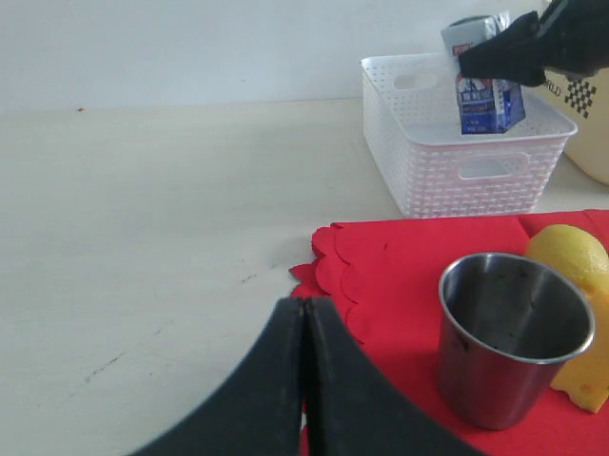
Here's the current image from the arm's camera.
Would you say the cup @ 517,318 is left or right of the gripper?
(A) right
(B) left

(A) right

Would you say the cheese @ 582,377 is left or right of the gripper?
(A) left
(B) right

(B) right

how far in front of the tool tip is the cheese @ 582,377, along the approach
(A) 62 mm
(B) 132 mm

(B) 132 mm

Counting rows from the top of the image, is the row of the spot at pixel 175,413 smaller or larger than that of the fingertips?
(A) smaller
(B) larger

(B) larger

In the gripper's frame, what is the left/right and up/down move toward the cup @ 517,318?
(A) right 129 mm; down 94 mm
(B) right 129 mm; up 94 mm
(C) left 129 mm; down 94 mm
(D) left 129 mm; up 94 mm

(A) right 129 mm; down 94 mm

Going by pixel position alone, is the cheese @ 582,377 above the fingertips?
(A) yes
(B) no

(B) no

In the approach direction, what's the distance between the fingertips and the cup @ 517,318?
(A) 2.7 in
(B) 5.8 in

(B) 5.8 in

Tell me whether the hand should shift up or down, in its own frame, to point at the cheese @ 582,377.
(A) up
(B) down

(B) down

